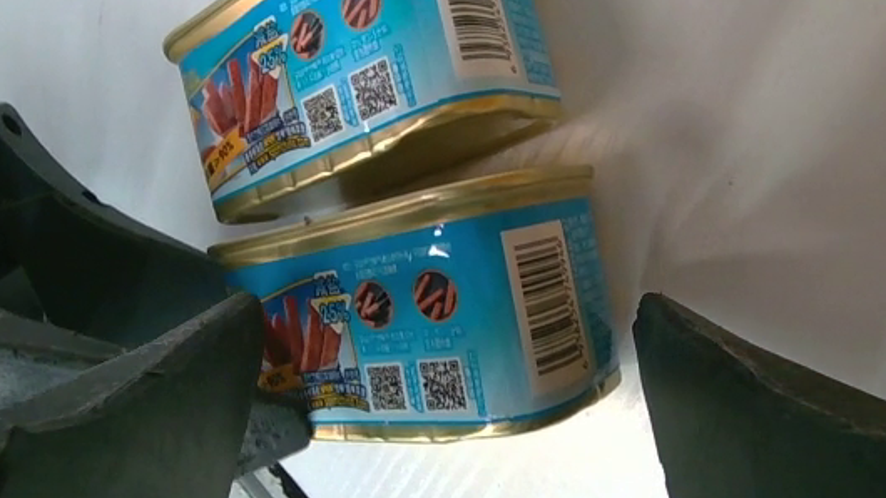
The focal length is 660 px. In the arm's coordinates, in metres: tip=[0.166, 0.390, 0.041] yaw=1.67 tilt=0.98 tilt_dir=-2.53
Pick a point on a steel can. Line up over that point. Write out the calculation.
Steel can: pixel (378, 57)
Going straight down, the gripper lands at: (448, 305)
Offset right in the image ≈ -0.006 m
Offset up in the image ≈ 0.054 m
Image right, in the arm's axes = (cos(yaw), sin(yaw)) = (cos(1.67), sin(1.67)) = (-0.099, 0.995)
Image up, in the arm's axes = (-sin(yaw), cos(yaw)) = (-0.995, -0.099)
Move = offset right × image right + offset up × image up = -0.006 × (-0.099, 0.995) + 0.054 × (-0.995, -0.099) = (-0.053, -0.011) m
Goal = tip + move = (0.166, 0.390) + (-0.053, -0.011) = (0.113, 0.379) m
Distance to move = √((-0.053)² + (-0.011)²) = 0.054 m
Already lined up (within 0.02 m)? 0.054 ≥ 0.02, so no
